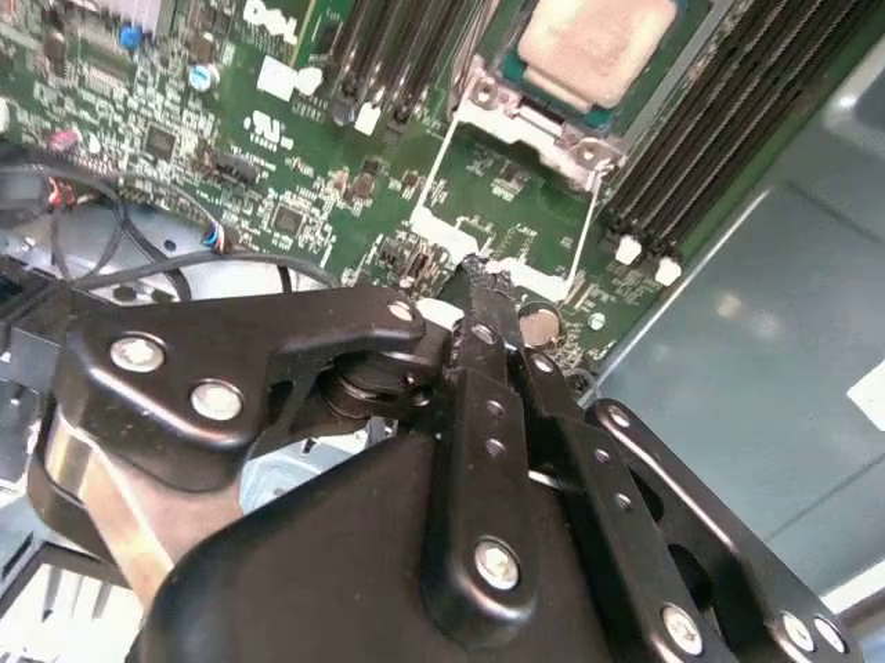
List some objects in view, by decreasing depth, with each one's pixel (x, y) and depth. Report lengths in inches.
1. green circuit board: [342, 199], 9.1 in
2. black memory slot: [649, 166], 8.5 in
3. black memory slot: [741, 101], 8.0 in
4. black memory slot: [421, 75], 8.0 in
5. black memory slot: [797, 90], 7.8 in
6. black memory slot: [743, 68], 7.7 in
7. black memory slot: [345, 49], 7.7 in
8. black memory slot: [392, 39], 7.7 in
9. black memory slot: [790, 64], 7.6 in
10. black memory slot: [419, 24], 7.6 in
11. black memory slot: [368, 21], 7.5 in

